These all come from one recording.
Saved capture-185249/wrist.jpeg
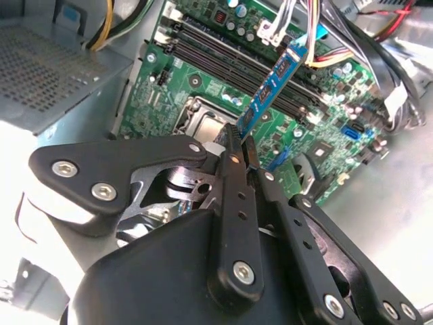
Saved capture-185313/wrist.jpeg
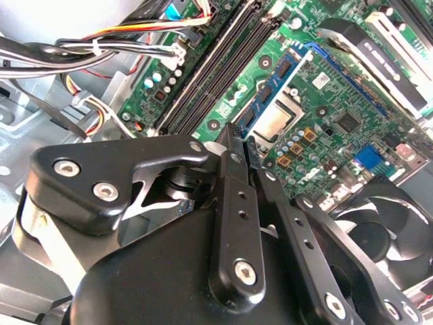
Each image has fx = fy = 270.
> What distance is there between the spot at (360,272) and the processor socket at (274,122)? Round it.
About 18 cm
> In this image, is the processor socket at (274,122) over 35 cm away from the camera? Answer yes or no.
No
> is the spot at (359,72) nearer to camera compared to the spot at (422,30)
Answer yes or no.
Yes
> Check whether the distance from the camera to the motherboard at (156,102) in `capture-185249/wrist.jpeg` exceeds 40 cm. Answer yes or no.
No
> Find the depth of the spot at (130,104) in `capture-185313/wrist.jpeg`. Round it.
About 25 cm
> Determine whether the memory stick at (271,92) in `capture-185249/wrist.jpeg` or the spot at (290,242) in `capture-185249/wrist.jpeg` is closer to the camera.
The spot at (290,242) in `capture-185249/wrist.jpeg`
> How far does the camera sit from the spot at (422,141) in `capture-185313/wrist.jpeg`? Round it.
About 22 cm
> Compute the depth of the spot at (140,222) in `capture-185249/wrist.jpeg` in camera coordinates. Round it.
About 27 cm
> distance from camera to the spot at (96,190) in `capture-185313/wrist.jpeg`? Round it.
About 7 cm
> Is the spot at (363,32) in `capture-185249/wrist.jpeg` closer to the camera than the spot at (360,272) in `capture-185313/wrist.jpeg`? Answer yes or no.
No
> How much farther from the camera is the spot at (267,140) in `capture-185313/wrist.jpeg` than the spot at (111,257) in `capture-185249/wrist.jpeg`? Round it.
21 cm
